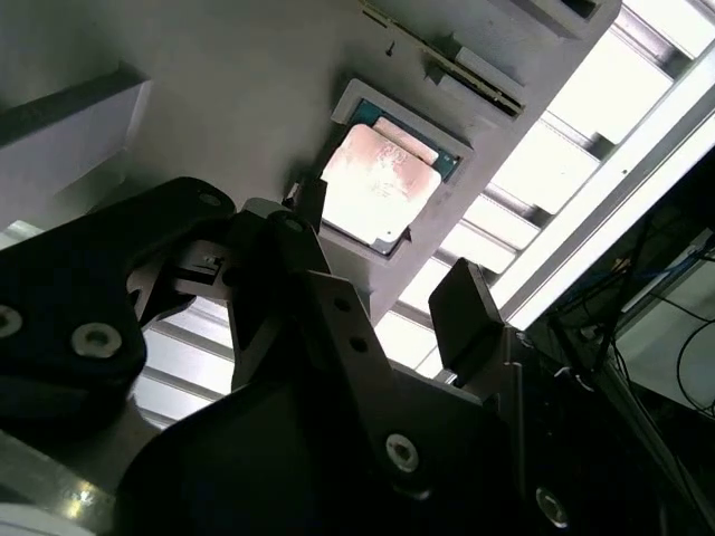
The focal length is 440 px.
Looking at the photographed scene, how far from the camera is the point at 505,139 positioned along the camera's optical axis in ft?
0.603

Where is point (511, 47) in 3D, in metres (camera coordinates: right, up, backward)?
(0.058, 0.082, -0.165)

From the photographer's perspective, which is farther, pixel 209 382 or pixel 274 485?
pixel 209 382

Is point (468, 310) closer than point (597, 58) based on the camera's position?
Yes

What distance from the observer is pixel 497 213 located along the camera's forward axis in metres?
0.211

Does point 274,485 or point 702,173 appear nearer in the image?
point 274,485

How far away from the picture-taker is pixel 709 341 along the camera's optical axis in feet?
3.859

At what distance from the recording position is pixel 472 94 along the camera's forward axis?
6.01 inches

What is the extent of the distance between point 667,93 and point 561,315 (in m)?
1.060

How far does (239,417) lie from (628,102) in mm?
198

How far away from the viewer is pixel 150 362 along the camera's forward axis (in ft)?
0.871

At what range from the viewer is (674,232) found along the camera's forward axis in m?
1.112

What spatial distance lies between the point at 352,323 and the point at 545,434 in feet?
0.142

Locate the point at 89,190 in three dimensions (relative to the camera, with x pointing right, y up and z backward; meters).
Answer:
(-0.121, 0.034, -0.200)

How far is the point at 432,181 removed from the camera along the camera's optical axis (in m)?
0.179

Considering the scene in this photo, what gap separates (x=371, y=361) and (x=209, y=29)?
146 millimetres

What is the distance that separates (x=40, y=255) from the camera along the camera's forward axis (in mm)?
73

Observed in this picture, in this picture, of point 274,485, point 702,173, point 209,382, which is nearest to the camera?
point 274,485

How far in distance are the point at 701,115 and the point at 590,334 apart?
1254 millimetres

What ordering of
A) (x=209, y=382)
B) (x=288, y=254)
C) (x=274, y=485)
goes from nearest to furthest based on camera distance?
(x=274, y=485), (x=288, y=254), (x=209, y=382)

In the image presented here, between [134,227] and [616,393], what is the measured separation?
1.147 metres

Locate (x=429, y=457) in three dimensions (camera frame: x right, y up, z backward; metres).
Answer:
(0.011, -0.030, -0.068)

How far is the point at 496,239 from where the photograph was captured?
0.220m
